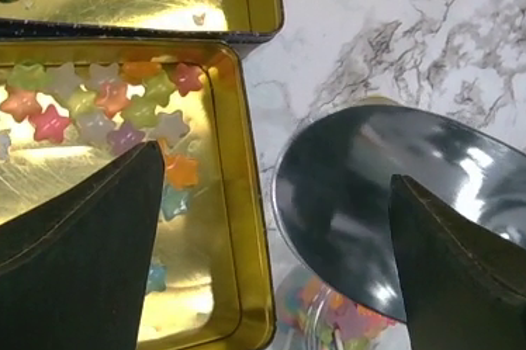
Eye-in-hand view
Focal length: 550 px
Input: Which of the shiny metal scoop @ (336, 169) and the gold tray @ (211, 315) is closer to the fingertips?
A: the gold tray
B: the shiny metal scoop
Output: B: the shiny metal scoop
